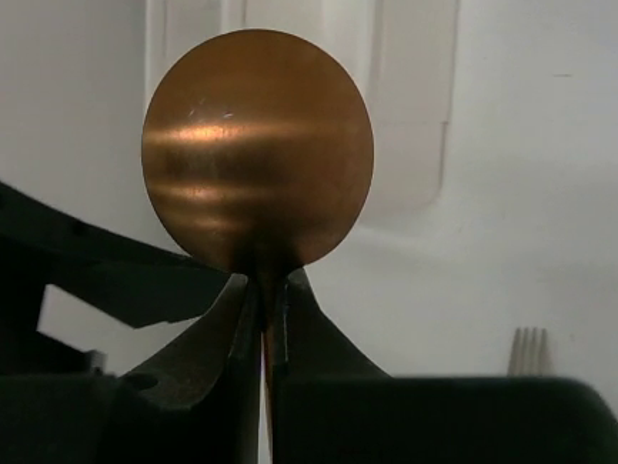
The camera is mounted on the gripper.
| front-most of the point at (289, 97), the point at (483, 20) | the point at (289, 97) |
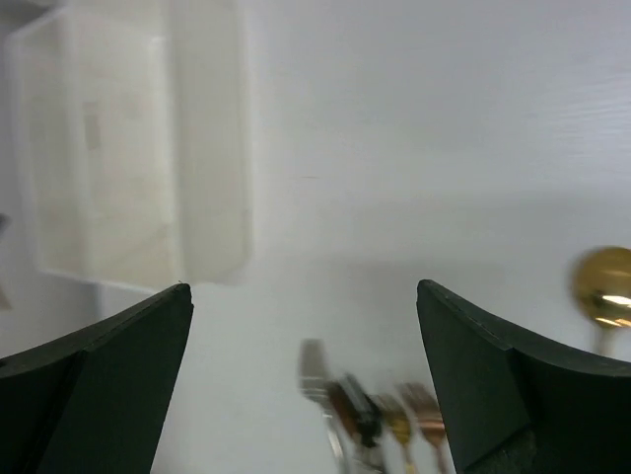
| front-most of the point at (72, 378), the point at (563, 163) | the point at (72, 378) |
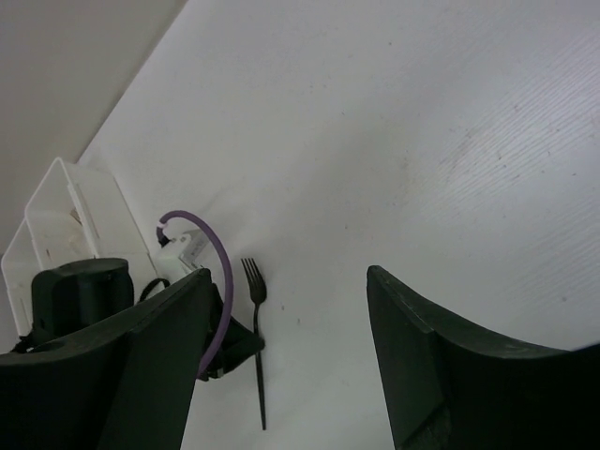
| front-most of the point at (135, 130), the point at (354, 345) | the point at (354, 345) |
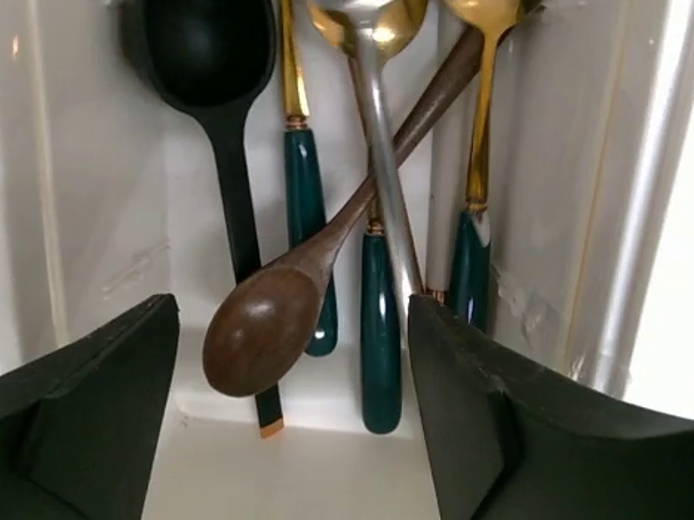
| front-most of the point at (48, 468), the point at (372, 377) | the point at (48, 468) |
